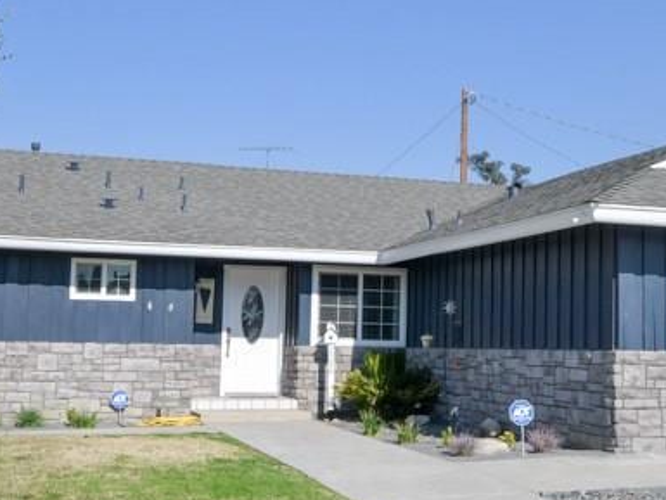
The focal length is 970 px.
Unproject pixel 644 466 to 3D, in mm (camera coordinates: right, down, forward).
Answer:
(3398, 2361, 10328)

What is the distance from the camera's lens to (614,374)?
11301mm

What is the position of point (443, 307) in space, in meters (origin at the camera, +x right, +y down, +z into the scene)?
(1.86, 0.96, 16.12)

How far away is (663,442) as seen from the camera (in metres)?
11.4

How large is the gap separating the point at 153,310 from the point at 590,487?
947 centimetres

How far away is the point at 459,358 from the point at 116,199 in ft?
23.0

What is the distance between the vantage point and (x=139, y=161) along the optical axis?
20309 millimetres

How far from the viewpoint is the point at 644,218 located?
11.1 m

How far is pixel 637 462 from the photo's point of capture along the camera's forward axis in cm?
1059

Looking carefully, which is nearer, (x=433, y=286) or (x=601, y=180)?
(x=601, y=180)

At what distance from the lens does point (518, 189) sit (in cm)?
1888

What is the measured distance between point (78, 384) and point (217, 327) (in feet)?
8.20

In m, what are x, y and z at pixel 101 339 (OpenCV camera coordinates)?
(-3.81, 1.51, 16.45)

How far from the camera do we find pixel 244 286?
57.6 ft

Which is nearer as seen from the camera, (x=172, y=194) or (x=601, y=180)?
(x=601, y=180)

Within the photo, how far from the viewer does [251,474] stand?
9.82 meters

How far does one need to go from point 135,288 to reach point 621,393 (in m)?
8.66

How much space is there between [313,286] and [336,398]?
2.07 m

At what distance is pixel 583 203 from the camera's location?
11272 mm

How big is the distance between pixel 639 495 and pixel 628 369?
9.68 feet
